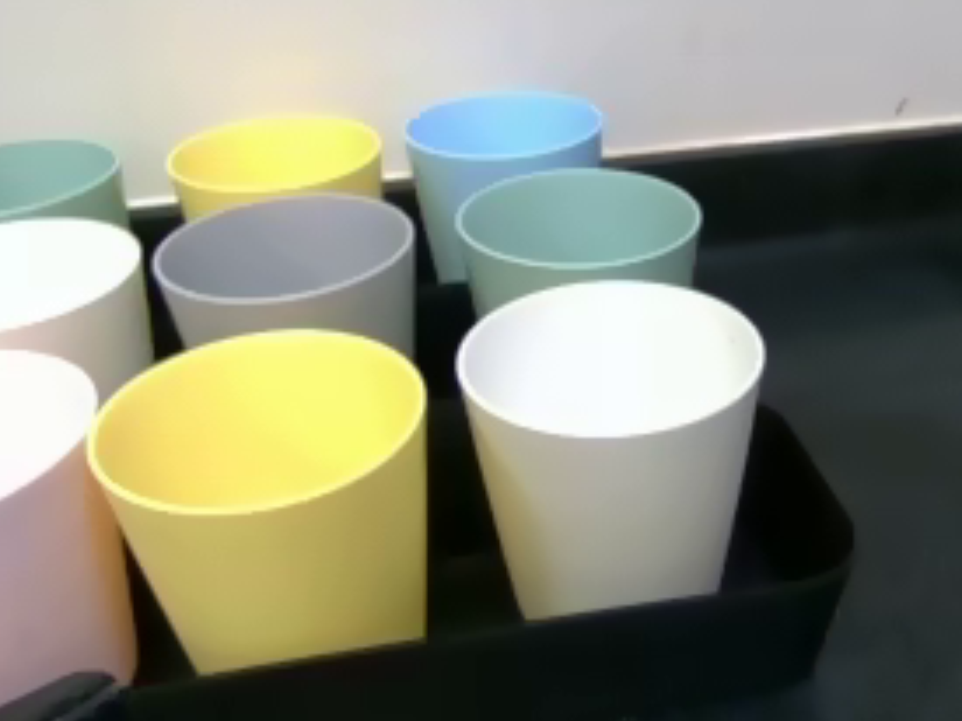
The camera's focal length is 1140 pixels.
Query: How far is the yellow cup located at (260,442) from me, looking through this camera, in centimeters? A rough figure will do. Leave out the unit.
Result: 29
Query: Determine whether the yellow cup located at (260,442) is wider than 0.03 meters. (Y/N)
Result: Y
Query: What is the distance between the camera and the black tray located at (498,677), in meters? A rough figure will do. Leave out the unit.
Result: 0.27
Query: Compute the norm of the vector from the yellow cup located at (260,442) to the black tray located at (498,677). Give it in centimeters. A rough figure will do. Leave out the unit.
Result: 8
